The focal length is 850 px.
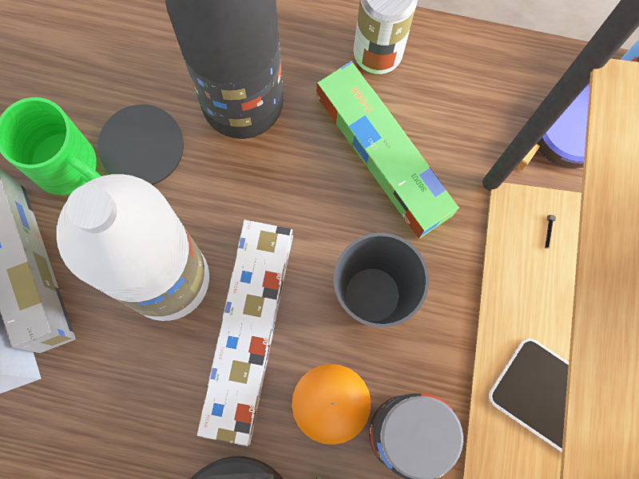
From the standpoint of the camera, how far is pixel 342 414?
772 mm

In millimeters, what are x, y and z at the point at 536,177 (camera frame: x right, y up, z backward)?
(228, 65, -889)

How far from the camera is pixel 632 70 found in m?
0.568

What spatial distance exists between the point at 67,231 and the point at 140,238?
0.173 ft

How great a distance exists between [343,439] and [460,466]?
13.0 centimetres

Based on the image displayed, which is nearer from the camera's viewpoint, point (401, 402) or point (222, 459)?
point (401, 402)

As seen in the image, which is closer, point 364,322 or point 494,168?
point 364,322

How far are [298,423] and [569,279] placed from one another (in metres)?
0.312

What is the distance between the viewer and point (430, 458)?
28.25 inches

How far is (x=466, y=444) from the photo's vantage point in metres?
0.829

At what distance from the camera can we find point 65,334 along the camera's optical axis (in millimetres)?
812

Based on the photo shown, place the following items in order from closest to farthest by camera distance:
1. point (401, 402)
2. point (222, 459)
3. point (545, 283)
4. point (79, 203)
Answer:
1. point (79, 203)
2. point (401, 402)
3. point (222, 459)
4. point (545, 283)

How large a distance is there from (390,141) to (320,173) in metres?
0.083

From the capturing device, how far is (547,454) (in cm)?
82.8

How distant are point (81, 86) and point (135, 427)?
14.24 inches

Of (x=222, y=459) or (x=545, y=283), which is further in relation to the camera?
(x=545, y=283)

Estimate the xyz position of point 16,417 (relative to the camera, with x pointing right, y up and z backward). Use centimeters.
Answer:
(-29.8, -17.6, -83.3)

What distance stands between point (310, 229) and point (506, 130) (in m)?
0.235

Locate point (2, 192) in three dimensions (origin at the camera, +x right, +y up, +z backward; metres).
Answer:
(-0.296, 0.044, -0.791)

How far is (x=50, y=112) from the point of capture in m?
0.821

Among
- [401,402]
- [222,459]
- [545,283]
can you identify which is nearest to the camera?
[401,402]

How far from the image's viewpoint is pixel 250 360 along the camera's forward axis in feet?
2.648

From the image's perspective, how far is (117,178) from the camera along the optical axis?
0.629 metres
